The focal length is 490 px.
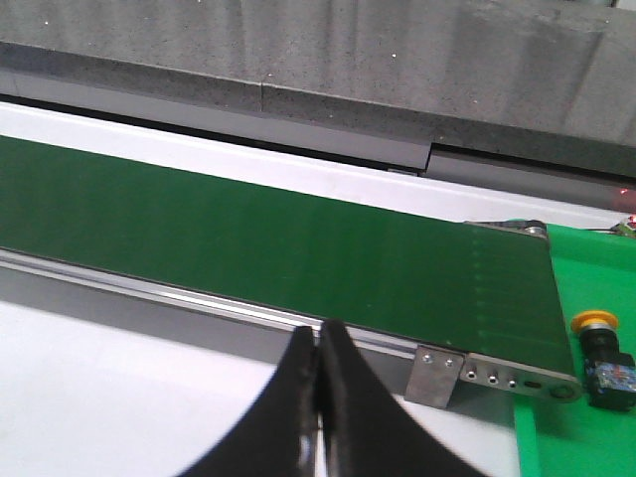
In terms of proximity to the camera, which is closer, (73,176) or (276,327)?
(276,327)

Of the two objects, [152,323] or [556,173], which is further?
[556,173]

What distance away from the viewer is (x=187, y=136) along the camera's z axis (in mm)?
683

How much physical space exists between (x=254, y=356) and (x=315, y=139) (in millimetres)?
329

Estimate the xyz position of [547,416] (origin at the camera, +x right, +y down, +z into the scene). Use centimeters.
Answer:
(18.3, 15.0, 39.0)

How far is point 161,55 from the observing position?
65.2 centimetres

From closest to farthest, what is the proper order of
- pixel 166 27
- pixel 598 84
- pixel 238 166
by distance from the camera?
1. pixel 238 166
2. pixel 598 84
3. pixel 166 27

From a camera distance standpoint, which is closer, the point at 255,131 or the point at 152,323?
the point at 152,323

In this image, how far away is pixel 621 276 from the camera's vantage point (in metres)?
0.517

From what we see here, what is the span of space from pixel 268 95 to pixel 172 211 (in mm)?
236

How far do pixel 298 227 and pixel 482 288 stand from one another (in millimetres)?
163

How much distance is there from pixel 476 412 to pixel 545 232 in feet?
0.591

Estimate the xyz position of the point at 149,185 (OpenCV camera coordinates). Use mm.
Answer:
(-158, -40, 469)

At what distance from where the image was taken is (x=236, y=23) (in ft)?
2.541

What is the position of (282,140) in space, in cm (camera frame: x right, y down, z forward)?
(-4.4, -11.7, 66.2)

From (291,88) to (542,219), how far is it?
13.42 inches

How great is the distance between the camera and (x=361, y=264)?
408 mm

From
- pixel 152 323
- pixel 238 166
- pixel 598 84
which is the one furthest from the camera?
pixel 598 84

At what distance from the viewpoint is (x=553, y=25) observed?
0.896 m

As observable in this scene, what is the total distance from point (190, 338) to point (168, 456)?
0.102m

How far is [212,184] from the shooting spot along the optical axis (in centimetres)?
47.7

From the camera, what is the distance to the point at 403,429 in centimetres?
7.1

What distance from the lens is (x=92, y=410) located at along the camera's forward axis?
0.368 m
